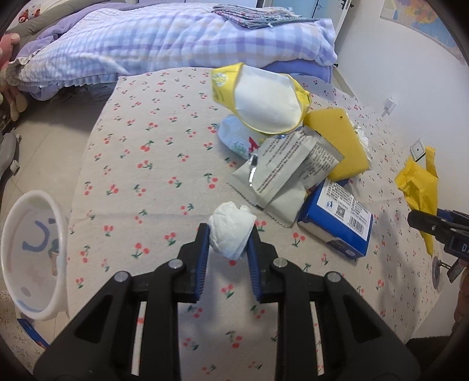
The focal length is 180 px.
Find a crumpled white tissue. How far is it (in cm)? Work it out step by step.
Pixel: (231, 231)
Opposite edges: (219, 253), (237, 207)
Size in the image = sqrt((237 - 219)^2 + (253 - 207)^2) = 49 px
Real size: about 3.3 cm
Depth = focal length * real size / size in the image = 180 * 3.3 / 49 = 12.1 cm
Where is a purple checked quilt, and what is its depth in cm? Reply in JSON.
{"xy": [164, 37], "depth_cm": 31.0}
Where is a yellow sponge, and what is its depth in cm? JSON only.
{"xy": [340, 144], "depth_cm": 17.3}
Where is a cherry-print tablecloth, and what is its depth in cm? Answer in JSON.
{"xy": [140, 164], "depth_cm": 18.5}
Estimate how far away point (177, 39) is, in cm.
30.7
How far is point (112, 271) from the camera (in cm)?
12.6
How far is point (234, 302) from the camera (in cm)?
12.9
